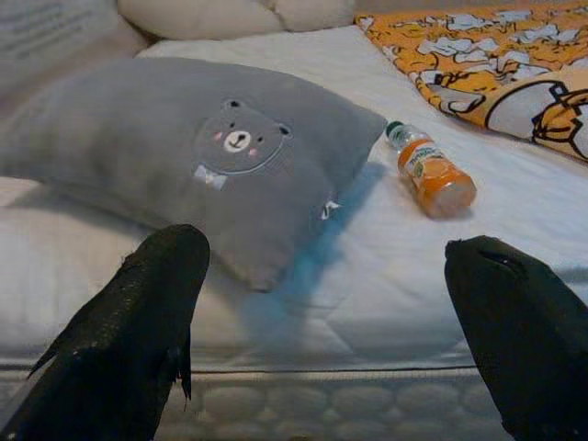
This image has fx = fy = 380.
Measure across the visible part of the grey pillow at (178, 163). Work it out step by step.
Physical span ≈ 18.7 cm
Endpoints: (150, 225), (224, 64)
Span in the image = √((224 − 150)² + (225 − 64)²) = 177 px
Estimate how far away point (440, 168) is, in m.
0.415
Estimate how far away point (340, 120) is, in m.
0.387
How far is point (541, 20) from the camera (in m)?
1.090
